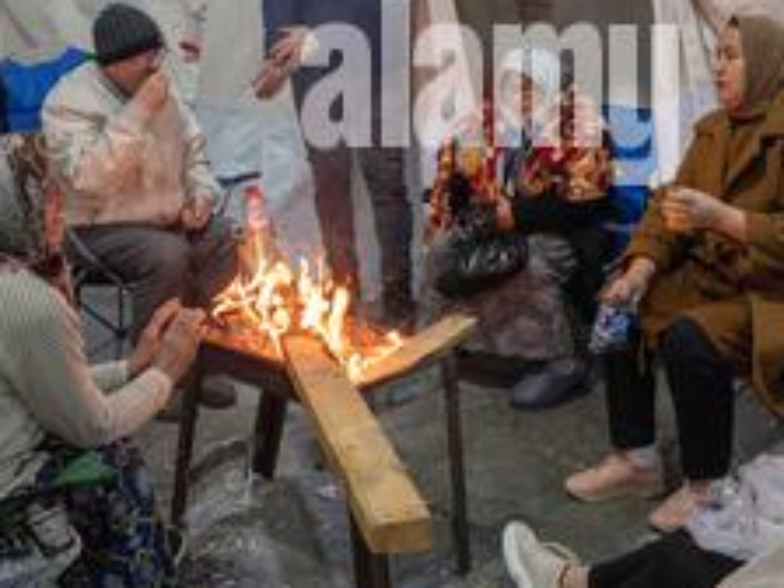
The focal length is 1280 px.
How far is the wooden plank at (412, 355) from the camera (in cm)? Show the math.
Edge pixels: (356, 386), (473, 318)
Actual span ≈ 33.1 cm
Apparent span = √((473 - 356)² + (386 - 318)²) = 135 px
Depth = focal length · actual span / apparent span = 1280 · 33.1 / 135 = 313.8 cm
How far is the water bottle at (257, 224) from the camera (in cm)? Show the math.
Edge pixels: (253, 183), (253, 276)
Actual span ≈ 26.4 cm
Apparent span = 276 - 183 = 93 px
Depth = focal length · actual span / apparent span = 1280 · 26.4 / 93 = 363.4 cm
